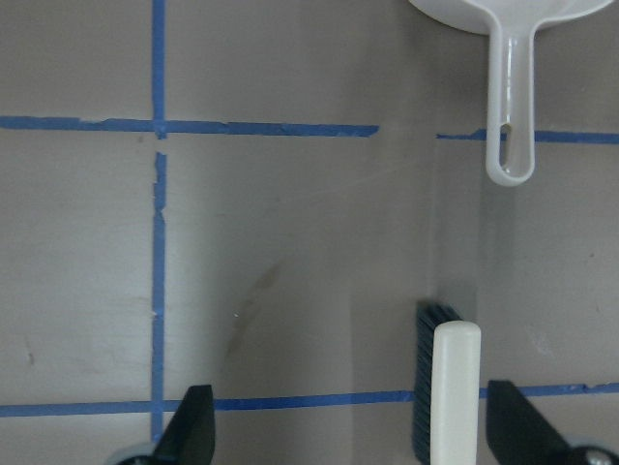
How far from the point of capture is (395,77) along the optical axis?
389mm

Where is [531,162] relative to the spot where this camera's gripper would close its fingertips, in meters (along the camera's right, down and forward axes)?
(0.138, -0.107, 0.147)

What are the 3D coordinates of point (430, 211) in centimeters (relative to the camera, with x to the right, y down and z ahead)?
(10.6, -2.0, 40.1)

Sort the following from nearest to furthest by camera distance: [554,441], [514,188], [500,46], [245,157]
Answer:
[554,441] → [500,46] → [245,157] → [514,188]

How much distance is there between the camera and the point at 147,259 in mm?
377

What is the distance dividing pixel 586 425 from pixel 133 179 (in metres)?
0.475

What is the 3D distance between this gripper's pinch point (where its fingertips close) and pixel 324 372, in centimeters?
24.8

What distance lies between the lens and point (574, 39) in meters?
0.404

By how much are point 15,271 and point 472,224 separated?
39.2cm

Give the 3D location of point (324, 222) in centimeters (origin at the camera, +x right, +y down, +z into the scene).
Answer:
(1.1, -1.0, 39.1)

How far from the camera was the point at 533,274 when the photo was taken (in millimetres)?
415

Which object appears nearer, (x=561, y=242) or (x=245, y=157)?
(x=245, y=157)

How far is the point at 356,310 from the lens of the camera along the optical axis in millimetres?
399

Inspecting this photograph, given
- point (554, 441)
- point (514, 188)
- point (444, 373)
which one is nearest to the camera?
point (554, 441)

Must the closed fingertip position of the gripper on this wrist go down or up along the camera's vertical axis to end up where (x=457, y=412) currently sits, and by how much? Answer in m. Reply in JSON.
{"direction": "down", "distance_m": 0.084}

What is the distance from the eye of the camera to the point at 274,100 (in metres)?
0.380

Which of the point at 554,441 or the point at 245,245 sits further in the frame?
the point at 245,245

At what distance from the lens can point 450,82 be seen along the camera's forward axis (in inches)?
15.53

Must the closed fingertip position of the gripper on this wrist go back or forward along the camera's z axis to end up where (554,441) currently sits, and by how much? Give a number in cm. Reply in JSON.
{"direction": "back", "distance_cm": 4.9}

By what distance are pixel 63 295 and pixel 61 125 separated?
14.0cm

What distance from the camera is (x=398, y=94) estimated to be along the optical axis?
39.0 cm

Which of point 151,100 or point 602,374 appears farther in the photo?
point 602,374

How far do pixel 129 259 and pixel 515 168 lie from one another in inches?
12.16

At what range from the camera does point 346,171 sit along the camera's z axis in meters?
0.390

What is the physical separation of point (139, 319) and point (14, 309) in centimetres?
10.0

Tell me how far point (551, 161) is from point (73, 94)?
16.42 inches

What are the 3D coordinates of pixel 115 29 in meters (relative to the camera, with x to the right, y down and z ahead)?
(-0.159, -0.166, 0.363)
